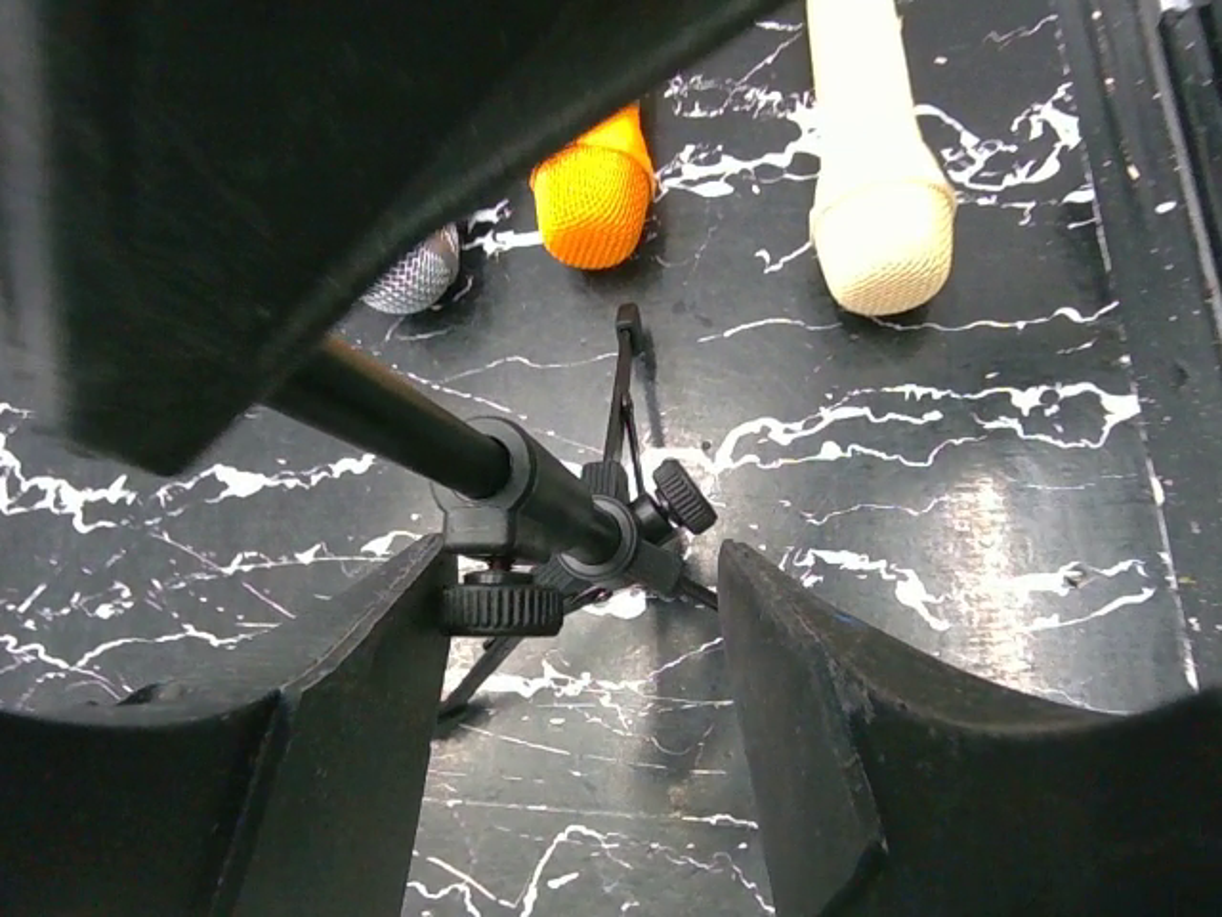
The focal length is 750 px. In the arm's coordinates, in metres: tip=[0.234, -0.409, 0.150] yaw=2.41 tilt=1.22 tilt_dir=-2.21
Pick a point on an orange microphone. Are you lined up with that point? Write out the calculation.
Orange microphone: pixel (592, 190)
Where the gripper would land if lowered straight down: (587, 556)
Error right in the image ≈ -0.021 m
Error up in the image ≈ 0.158 m
Image right, in the arm's axes = (cos(yaw), sin(yaw)) = (cos(2.41), sin(2.41)) = (-0.744, 0.668)
Image up, in the arm's axes = (-sin(yaw), cos(yaw)) = (-0.668, -0.744)
Move = error right * image right + error up * image up = -0.021 * (-0.744, 0.668) + 0.158 * (-0.668, -0.744) = (-0.090, -0.132) m
Target = tip + move = (0.234, -0.409) + (-0.090, -0.132) = (0.144, -0.541) m
Distance to move = sqrt((-0.090)^2 + (-0.132)^2) = 0.160 m
Lined up (within 0.02 m)? 0.160 >= 0.02, so no
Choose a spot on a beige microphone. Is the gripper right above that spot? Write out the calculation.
Beige microphone: pixel (884, 199)
Where the gripper would land if lowered straight down: (587, 556)
Error right in the image ≈ 0.081 m
Error up in the image ≈ 0.133 m
Image right, in the arm's axes = (cos(yaw), sin(yaw)) = (cos(2.41), sin(2.41)) = (-0.744, 0.668)
Image up, in the arm's axes = (-sin(yaw), cos(yaw)) = (-0.668, -0.744)
Move = error right * image right + error up * image up = 0.081 * (-0.744, 0.668) + 0.133 * (-0.668, -0.744) = (-0.149, -0.045) m
Target = tip + move = (0.234, -0.409) + (-0.149, -0.045) = (0.085, -0.454) m
Distance to move = sqrt((-0.149)^2 + (-0.045)^2) = 0.156 m
Lined up (within 0.02 m)? 0.156 >= 0.02, so no
